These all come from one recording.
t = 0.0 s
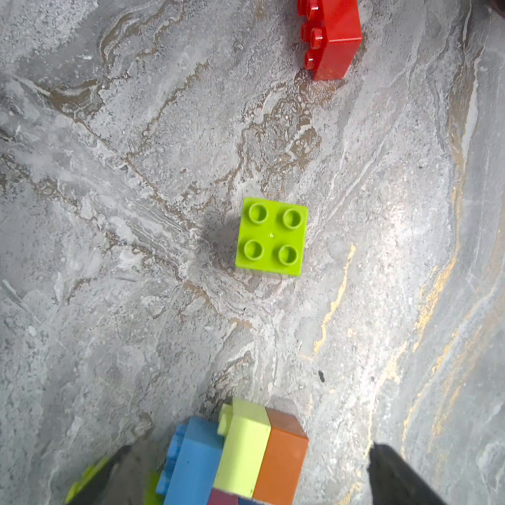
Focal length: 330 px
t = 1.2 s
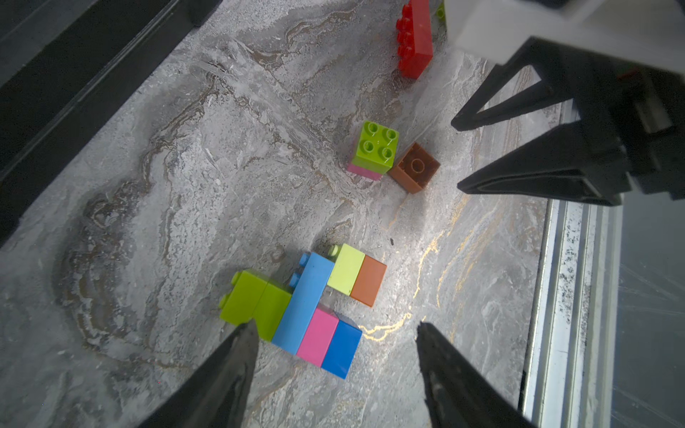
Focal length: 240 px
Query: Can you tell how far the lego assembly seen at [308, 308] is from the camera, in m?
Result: I'd estimate 0.169 m.
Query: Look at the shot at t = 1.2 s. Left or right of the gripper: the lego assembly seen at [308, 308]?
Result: I'd say left.
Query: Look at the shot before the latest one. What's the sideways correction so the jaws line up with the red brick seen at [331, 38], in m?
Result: Something like 0.038 m to the right.
